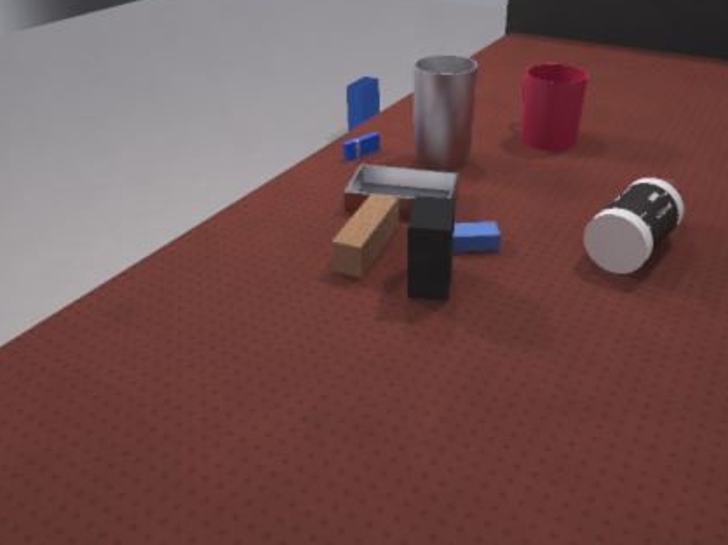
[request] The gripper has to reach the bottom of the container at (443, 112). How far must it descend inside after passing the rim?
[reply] 4.9 inches
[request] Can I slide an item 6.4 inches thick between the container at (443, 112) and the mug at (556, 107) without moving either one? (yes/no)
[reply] no
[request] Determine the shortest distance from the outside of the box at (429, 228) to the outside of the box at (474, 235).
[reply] 0.9 inches
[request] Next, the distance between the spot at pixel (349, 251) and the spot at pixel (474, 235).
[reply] 5.4 inches
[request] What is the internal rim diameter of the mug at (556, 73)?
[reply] 3.1 inches
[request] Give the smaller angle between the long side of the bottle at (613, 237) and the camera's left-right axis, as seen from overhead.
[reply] 49 deg
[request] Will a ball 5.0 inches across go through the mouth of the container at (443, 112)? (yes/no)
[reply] no
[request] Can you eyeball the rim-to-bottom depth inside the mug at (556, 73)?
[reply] 3.5 inches
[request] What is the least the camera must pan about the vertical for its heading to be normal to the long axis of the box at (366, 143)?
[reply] 37 deg
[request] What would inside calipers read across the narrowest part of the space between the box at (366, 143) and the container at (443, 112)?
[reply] 2.1 inches
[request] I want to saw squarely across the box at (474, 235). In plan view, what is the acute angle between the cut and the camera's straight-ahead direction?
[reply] 2 deg
